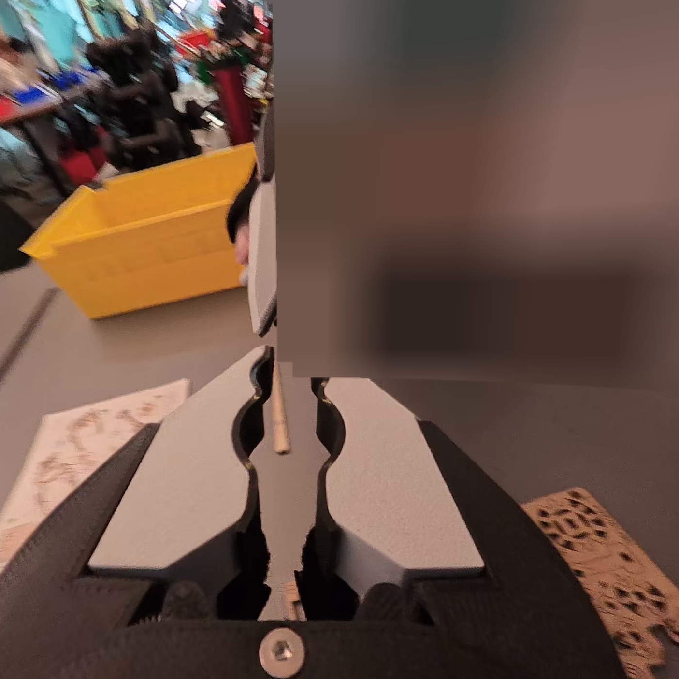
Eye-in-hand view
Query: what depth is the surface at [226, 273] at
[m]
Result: 0.457
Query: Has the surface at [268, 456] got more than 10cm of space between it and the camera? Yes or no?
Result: Yes.
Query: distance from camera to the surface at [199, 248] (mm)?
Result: 430
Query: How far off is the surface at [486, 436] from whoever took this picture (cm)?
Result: 26.8
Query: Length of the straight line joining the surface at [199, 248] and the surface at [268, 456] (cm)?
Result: 26.4
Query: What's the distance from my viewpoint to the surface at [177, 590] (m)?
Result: 0.054
